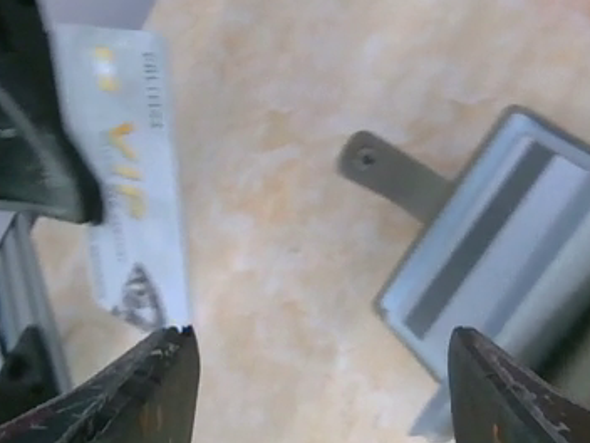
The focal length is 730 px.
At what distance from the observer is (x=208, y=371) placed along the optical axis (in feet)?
1.33

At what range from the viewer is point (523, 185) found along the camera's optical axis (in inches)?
10.28

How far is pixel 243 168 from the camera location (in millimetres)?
455

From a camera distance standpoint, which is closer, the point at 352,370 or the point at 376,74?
the point at 352,370

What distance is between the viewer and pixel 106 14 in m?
0.73

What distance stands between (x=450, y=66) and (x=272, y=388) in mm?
176

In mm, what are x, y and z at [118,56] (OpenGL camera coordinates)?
(-46, 43, -194)

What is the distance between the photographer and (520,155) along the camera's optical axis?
0.878 feet

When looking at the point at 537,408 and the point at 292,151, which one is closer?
the point at 537,408

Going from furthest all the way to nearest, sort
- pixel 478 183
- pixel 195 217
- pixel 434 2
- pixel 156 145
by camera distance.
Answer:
pixel 195 217 > pixel 434 2 > pixel 478 183 > pixel 156 145

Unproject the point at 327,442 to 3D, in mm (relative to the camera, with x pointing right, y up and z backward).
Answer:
(14, -95, -311)

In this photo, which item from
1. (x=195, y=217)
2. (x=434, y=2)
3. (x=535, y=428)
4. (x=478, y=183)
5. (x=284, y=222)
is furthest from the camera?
(x=195, y=217)

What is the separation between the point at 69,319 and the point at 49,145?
40.5 centimetres

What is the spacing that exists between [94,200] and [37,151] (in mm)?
23

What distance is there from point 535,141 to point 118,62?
0.15 m

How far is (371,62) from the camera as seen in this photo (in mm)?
389

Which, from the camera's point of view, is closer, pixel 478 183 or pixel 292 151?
pixel 478 183

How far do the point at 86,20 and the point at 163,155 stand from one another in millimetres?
597

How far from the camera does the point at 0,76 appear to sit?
218mm

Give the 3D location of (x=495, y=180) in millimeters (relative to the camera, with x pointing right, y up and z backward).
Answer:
(77, 16, -273)

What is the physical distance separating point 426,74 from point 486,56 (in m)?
0.04

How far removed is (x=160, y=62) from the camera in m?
0.18

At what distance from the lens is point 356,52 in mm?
403
